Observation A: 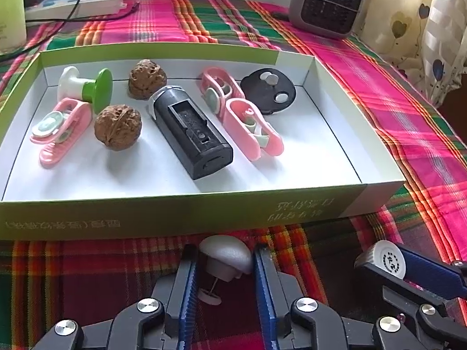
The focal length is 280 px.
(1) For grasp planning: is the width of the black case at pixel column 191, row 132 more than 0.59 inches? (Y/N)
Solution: Y
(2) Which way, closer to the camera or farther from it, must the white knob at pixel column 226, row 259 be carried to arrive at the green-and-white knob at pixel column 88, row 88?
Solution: farther
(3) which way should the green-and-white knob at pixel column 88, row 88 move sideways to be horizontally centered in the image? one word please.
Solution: right
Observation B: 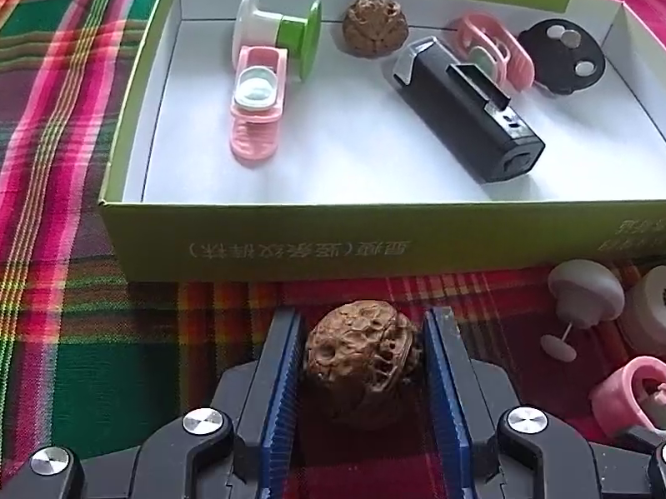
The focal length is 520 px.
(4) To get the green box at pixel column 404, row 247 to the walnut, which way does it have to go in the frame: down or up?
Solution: down
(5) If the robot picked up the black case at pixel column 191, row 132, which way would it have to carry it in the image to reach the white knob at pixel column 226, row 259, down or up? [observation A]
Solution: down
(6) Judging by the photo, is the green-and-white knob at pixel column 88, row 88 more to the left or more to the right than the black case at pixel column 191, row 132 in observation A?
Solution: left
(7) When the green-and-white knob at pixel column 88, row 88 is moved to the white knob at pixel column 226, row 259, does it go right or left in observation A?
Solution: right
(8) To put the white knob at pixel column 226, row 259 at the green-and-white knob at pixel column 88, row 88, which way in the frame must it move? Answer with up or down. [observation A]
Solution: up
